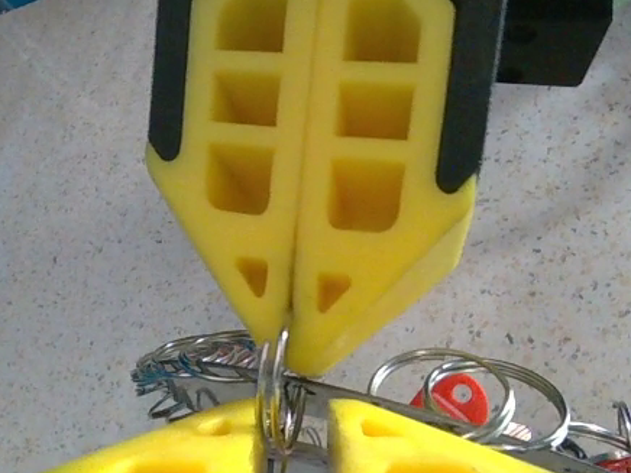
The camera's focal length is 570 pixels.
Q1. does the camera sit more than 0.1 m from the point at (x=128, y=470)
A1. no

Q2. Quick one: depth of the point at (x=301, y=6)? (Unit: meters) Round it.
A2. 0.08 m

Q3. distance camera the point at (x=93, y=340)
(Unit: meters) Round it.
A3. 0.37 m

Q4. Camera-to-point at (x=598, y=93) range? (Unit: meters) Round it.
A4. 0.32 m

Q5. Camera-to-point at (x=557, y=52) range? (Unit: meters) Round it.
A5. 0.12 m

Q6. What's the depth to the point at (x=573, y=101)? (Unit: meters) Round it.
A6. 0.32 m

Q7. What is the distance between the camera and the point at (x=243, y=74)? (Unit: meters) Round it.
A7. 0.08 m

